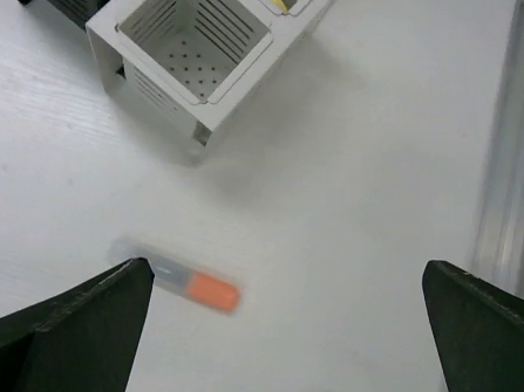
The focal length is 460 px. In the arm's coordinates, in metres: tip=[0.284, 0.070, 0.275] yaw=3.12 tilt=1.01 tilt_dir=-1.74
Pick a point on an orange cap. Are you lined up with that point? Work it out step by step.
Orange cap: pixel (206, 289)
Spot straight below the gripper: (220, 269)
Offset right in the picture: about -0.013 m
Offset up in the picture: about -0.017 m
Picture right, in the arm's axes = (cos(yaw), sin(yaw)) = (cos(3.12), sin(3.12)) = (-1.000, 0.022)
Picture up, in the arm's axes = (-sin(yaw), cos(yaw)) = (-0.022, -1.000)
Move = offset right * picture right + offset up * picture up = -0.013 * (-1.000, 0.022) + (-0.017) * (-0.022, -1.000) = (0.013, 0.017) m
New position = tip + move = (0.284, 0.070) + (0.013, 0.017) = (0.297, 0.087) m
Length of the move = sqrt(0.013^2 + 0.017^2) = 0.021 m
Lined up (within 0.02 m)? 0.021 >= 0.02, so no
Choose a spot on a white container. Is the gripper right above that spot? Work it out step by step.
White container: pixel (190, 36)
Spot straight below the gripper: (220, 269)
Offset right in the picture: about -0.031 m
Offset up in the picture: about 0.201 m
Picture right, in the arm's axes = (cos(yaw), sin(yaw)) = (cos(3.12), sin(3.12)) = (-1.000, 0.022)
Picture up, in the arm's axes = (-sin(yaw), cos(yaw)) = (-0.022, -1.000)
Move = offset right * picture right + offset up * picture up = -0.031 * (-1.000, 0.022) + 0.201 * (-0.022, -1.000) = (0.027, -0.202) m
New position = tip + move = (0.284, 0.070) + (0.027, -0.202) = (0.311, -0.132) m
Length of the move = sqrt(0.027^2 + (-0.202)^2) = 0.204 m
Lined up (within 0.02 m)? 0.204 >= 0.02, so no
